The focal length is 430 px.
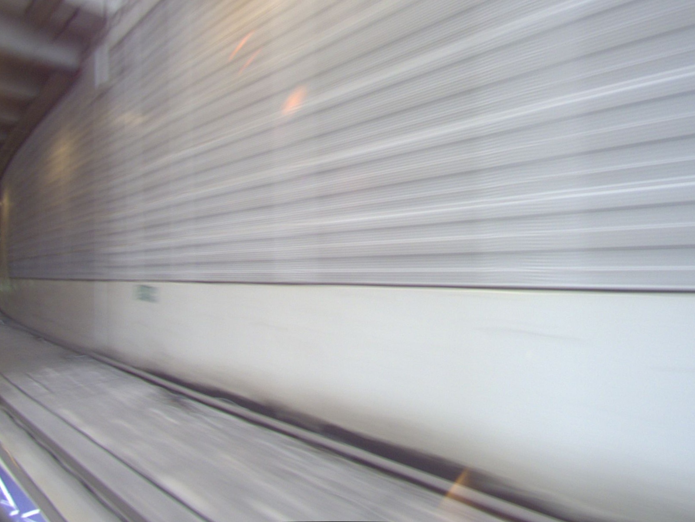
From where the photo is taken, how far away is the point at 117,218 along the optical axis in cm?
648

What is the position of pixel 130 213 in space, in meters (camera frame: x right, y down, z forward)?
(-3.10, -0.66, 6.15)

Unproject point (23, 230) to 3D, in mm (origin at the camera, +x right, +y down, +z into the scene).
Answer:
(-8744, -797, 11534)

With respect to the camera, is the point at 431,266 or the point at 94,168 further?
the point at 94,168

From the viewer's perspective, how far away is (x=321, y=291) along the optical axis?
358 cm

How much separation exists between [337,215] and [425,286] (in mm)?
952

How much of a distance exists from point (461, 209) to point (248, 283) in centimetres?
230

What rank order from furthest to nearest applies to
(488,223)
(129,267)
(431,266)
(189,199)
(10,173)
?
1. (10,173)
2. (129,267)
3. (189,199)
4. (431,266)
5. (488,223)

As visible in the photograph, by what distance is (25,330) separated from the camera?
35.3ft

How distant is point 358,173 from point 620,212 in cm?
176

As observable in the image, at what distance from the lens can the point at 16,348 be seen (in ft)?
27.4

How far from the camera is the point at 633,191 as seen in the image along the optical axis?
2179mm

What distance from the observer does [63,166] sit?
8.51 metres

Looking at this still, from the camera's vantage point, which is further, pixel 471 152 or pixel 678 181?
pixel 471 152

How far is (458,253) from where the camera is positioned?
278cm

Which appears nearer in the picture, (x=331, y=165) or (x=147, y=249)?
(x=331, y=165)

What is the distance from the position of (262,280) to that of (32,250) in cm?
957

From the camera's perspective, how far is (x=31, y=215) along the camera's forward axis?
10722 millimetres

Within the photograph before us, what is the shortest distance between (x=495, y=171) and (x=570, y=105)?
1.65 feet

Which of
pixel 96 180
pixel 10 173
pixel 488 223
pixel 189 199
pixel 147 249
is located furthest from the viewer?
pixel 10 173

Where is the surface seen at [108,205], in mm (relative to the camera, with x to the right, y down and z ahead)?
(-3764, -848, 6743)

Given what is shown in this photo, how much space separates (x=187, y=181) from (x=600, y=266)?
4283mm

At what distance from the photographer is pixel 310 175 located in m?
3.68
